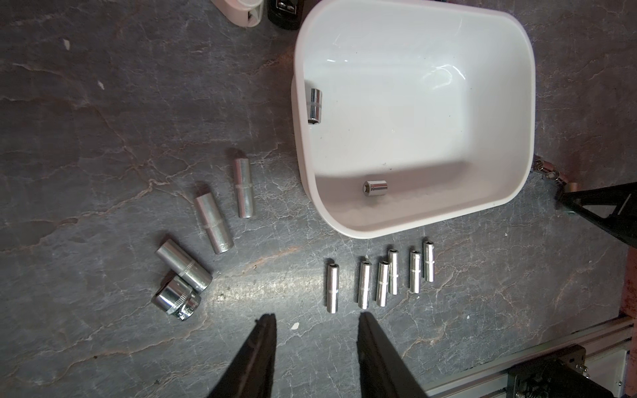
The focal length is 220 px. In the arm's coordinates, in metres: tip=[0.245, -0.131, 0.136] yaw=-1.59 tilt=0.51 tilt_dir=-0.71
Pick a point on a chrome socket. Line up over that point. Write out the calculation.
Chrome socket: at (215, 227)
Where the gripper would land: (271, 242)
Error right in the picture: about -0.047 m
Error up in the picture: about 0.021 m
Picture right, in the arm's axes = (cos(yaw), sin(yaw)) = (cos(-1.59), sin(-1.59)) = (-0.019, -1.000)
Picture up, in the arm's axes = (-sin(yaw), cos(yaw)) = (1.000, -0.019)
Move = error right * picture right + error up * picture up = -0.047 * (-0.019, -1.000) + 0.021 * (1.000, -0.019) = (0.022, 0.047) m
Goal = tip + move = (0.245, -0.131) + (0.022, 0.047) = (0.267, -0.084) m
Length of the move = sqrt(0.022^2 + 0.047^2) = 0.052 m
Lined up already (within 0.02 m)? 0.052 >= 0.02, so no
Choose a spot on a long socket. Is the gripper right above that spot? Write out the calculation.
Long socket: at (414, 254)
Where the gripper would land: (271, 242)
Error right in the picture: about 0.167 m
Error up in the picture: about -0.027 m
Picture right, in the arm's axes = (cos(yaw), sin(yaw)) = (cos(-1.59), sin(-1.59)) = (-0.019, -1.000)
Picture up, in the arm's axes = (-sin(yaw), cos(yaw)) = (1.000, -0.019)
Move = error right * picture right + error up * picture up = 0.167 * (-0.019, -1.000) + (-0.027) * (1.000, -0.019) = (-0.030, -0.166) m
Goal = tip + move = (0.245, -0.131) + (-0.030, -0.166) = (0.215, -0.297) m
Length of the move = sqrt((-0.030)^2 + (-0.166)^2) = 0.169 m
Lined up (within 0.02 m)? 0.169 >= 0.02, so no
